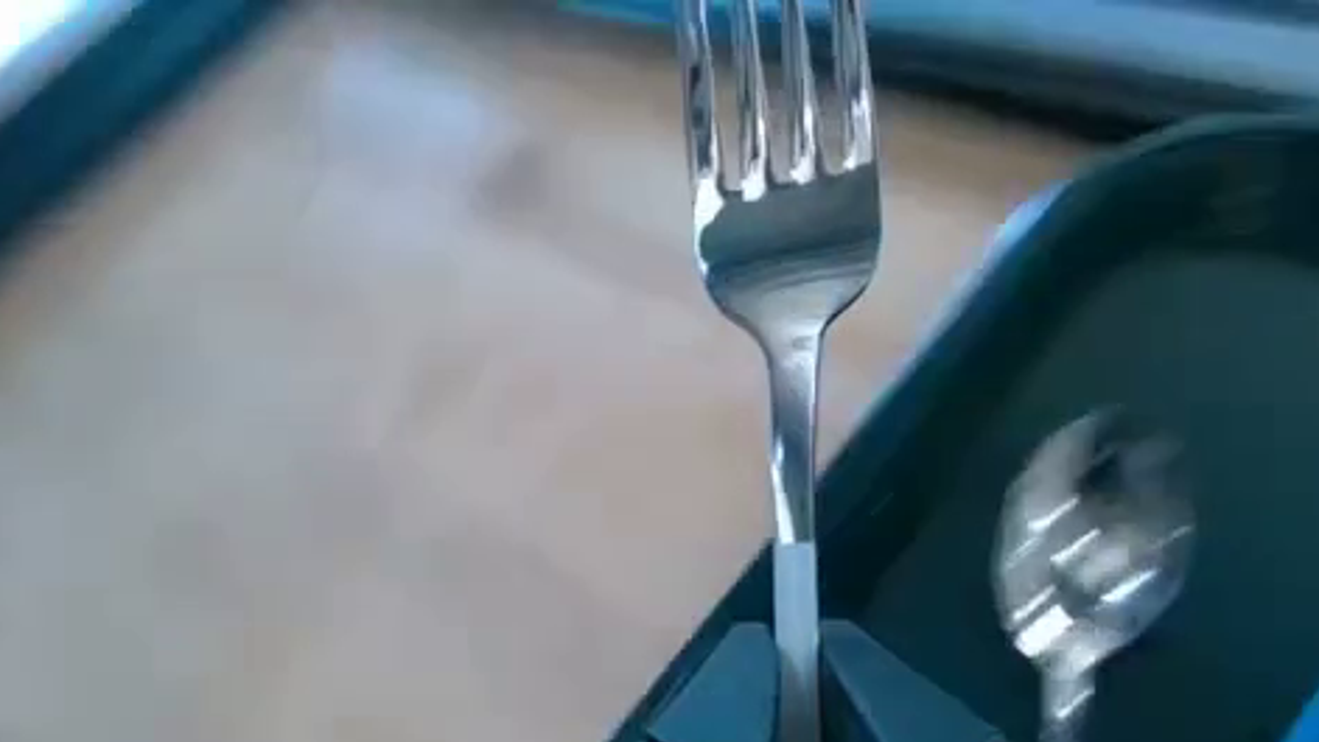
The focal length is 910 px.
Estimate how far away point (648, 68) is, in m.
0.35
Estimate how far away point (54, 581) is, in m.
0.29
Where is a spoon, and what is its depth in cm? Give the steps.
Location: (1099, 516)
Edge pixels: (999, 542), (1150, 626)
Size in the image = sqrt((1150 - 999)^2 + (626 - 542)^2) = 173 px
Physical size: about 3.6 cm
Distance from the camera = focal length * physical size / size in the image = 910 * 3.6 / 173 = 18.9 cm
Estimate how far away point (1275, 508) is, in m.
0.21
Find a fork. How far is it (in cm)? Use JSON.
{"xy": [788, 228], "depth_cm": 11.9}
